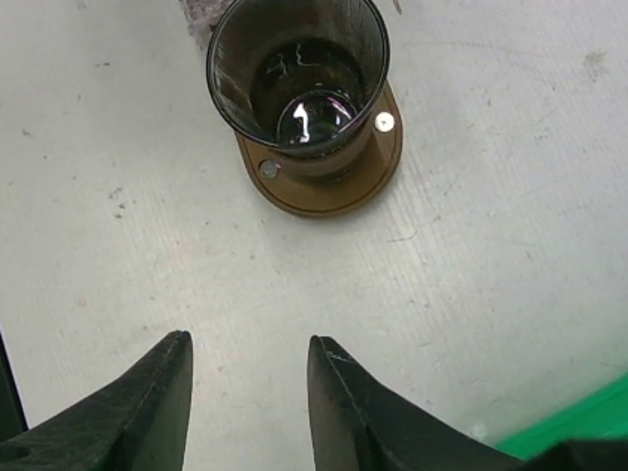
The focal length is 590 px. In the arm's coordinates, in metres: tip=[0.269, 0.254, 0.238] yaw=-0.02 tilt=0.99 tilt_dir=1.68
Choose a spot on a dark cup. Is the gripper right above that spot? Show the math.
Dark cup: pixel (299, 50)
Where the gripper would land: (320, 343)
Gap right in the image ≈ -0.002 m
Gap up in the image ≈ 0.152 m
Image right, in the arm's axes = (cos(yaw), sin(yaw)) = (cos(-0.02), sin(-0.02)) = (1.000, -0.020)
Image up, in the arm's axes = (-sin(yaw), cos(yaw)) = (0.020, 1.000)
Move = gap right * image right + gap up * image up = -0.002 * (1.000, -0.020) + 0.152 * (0.020, 1.000) = (0.001, 0.152) m
Goal = tip + move = (0.269, 0.254) + (0.001, 0.152) = (0.270, 0.406) m
Length of the move = sqrt(0.001^2 + 0.152^2) = 0.152 m
Lined up (within 0.02 m)? 0.152 >= 0.02, so no
